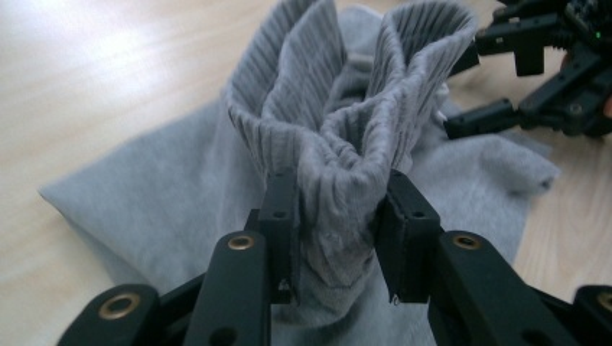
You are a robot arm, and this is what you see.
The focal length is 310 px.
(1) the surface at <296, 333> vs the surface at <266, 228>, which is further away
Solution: the surface at <296, 333>
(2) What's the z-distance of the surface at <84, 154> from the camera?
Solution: 0.170 metres
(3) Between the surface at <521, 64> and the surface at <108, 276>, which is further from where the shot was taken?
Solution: the surface at <521, 64>
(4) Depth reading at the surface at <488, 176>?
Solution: 0.193 metres
